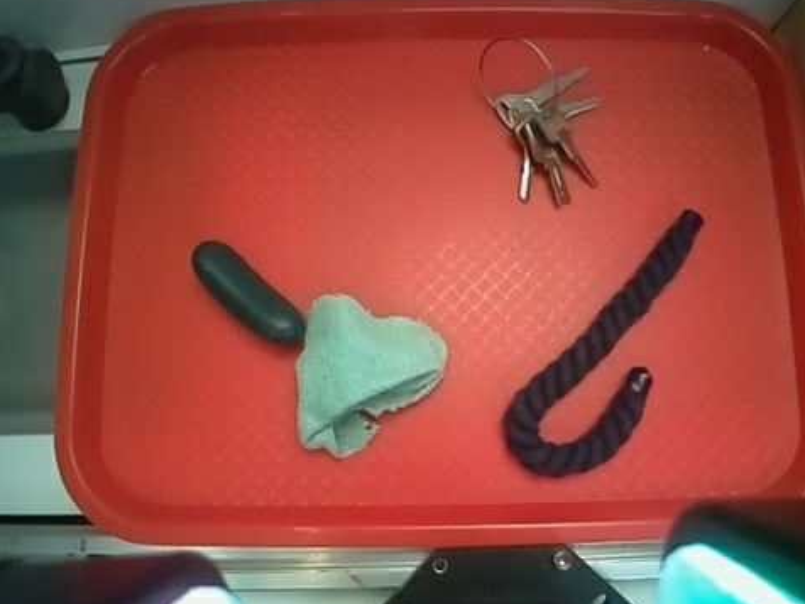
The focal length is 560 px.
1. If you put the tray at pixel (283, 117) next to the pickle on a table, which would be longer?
The tray.
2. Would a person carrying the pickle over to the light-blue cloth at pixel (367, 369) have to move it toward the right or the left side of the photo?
Right.
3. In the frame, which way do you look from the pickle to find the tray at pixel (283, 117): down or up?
Up.
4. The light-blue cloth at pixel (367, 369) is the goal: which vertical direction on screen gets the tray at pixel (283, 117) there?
Down.
